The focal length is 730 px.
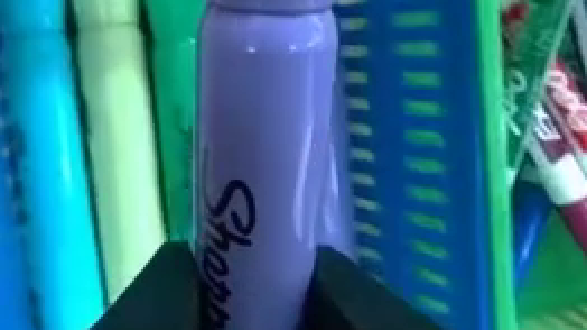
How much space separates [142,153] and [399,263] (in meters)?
0.074

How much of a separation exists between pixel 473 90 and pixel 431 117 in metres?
0.016

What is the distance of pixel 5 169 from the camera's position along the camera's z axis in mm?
157

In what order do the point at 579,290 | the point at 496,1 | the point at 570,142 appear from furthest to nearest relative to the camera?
the point at 579,290, the point at 570,142, the point at 496,1

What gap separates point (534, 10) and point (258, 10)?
144 millimetres

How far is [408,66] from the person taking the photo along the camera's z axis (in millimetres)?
181

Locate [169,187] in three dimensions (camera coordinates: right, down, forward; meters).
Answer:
(-0.032, 0.006, 0.181)

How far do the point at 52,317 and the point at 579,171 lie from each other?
150 mm

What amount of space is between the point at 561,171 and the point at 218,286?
0.509 ft

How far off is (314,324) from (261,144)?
2.5 cm

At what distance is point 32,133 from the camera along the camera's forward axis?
165 mm

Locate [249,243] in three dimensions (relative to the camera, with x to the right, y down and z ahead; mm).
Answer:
(-5, 9, 82)

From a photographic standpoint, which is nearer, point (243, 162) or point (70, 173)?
point (243, 162)

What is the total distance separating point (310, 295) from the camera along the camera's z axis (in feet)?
0.300

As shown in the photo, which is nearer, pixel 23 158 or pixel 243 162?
pixel 243 162

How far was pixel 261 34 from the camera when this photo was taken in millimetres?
74

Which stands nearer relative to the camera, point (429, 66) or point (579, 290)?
point (429, 66)

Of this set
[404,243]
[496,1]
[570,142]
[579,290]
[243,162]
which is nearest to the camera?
[243,162]

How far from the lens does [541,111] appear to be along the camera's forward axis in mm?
213

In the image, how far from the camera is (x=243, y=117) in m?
0.078

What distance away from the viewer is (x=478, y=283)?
0.564 feet

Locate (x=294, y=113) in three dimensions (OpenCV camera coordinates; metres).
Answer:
(0.000, -0.005, 0.078)

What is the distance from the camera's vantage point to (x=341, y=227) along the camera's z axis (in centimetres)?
19.9
